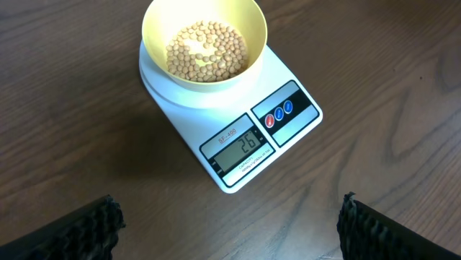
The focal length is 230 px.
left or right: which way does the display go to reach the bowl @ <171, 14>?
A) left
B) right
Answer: A
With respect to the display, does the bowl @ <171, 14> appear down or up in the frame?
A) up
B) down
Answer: A
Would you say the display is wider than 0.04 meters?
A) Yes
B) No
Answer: B
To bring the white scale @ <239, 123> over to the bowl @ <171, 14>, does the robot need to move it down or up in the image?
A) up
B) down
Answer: A
